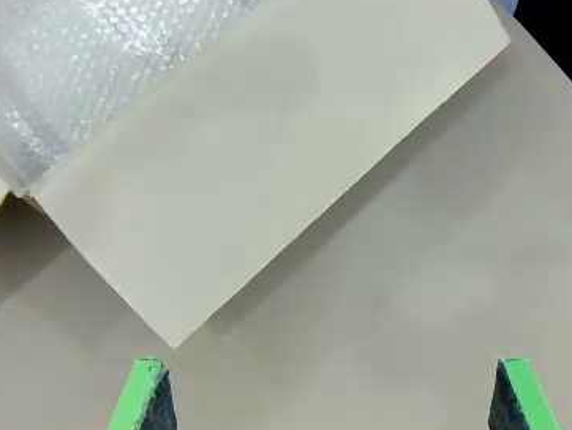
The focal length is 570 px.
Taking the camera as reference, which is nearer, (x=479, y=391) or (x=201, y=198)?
(x=201, y=198)

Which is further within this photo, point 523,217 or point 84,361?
point 523,217

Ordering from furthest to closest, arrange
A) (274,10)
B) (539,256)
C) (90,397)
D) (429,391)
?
(539,256), (429,391), (90,397), (274,10)

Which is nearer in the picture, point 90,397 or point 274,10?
point 274,10

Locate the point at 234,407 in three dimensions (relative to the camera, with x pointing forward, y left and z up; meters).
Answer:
(0.402, 0.040, -0.139)

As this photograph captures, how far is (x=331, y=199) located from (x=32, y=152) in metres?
0.223

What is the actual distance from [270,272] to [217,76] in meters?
0.152

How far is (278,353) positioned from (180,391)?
78mm

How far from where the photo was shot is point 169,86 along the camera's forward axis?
337mm

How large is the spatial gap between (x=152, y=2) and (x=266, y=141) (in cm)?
17.1

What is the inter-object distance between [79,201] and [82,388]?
0.150 meters

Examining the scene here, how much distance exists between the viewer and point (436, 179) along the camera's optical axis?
45.6 cm

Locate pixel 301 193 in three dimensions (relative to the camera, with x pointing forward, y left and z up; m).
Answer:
(0.397, -0.010, 0.015)

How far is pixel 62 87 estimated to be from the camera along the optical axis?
0.415 meters

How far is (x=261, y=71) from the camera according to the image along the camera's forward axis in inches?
14.26

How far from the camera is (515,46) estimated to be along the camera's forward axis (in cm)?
49.5

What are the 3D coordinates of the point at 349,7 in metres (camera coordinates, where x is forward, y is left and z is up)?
(0.381, -0.042, 0.146)

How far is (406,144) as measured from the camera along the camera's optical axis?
1.501ft

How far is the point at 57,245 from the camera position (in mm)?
406

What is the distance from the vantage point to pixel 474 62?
449 millimetres

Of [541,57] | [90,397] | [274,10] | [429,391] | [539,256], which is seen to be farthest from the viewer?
[541,57]

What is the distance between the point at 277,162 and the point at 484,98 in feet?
0.702

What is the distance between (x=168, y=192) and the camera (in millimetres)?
352
